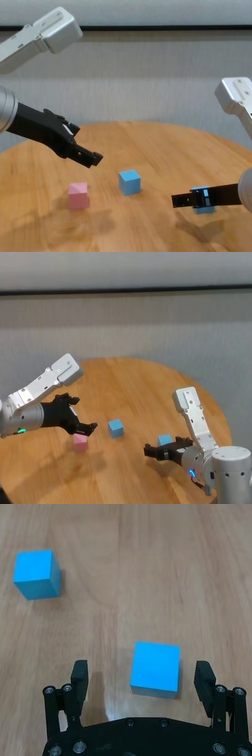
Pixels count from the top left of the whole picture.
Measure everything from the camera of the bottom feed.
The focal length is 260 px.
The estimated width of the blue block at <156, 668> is 30 millimeters.
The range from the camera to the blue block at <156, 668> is 170 millimeters.
